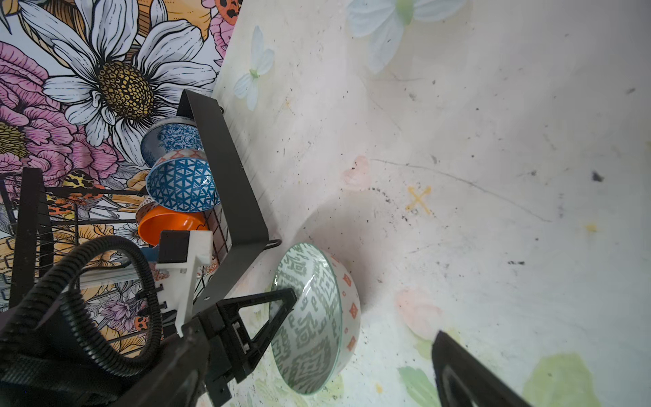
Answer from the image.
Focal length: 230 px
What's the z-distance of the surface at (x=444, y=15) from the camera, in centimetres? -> approx. 17.4 centimetres
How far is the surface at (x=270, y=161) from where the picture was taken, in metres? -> approx. 0.331 metres
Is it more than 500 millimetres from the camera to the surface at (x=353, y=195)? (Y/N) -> N
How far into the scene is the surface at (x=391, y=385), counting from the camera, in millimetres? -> approx. 210 millimetres
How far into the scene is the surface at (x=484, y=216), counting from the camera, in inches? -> approx. 6.3 inches
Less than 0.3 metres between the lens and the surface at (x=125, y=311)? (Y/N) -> N
